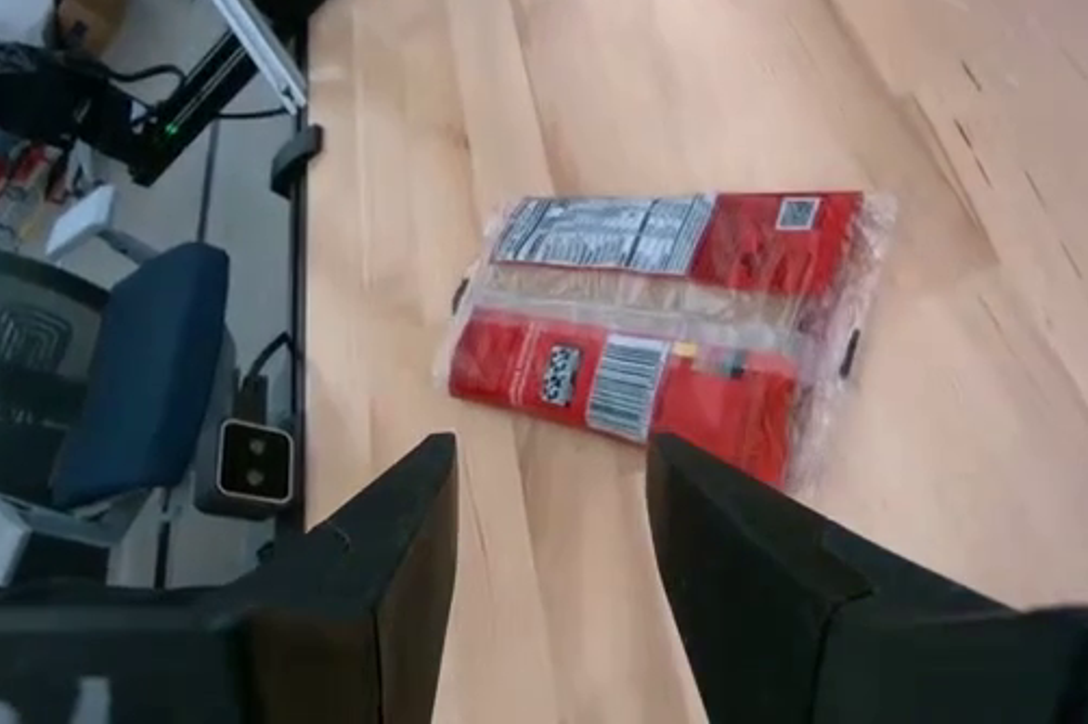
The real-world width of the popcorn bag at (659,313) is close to 4 inches.
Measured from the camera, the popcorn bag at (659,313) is 10 inches away.
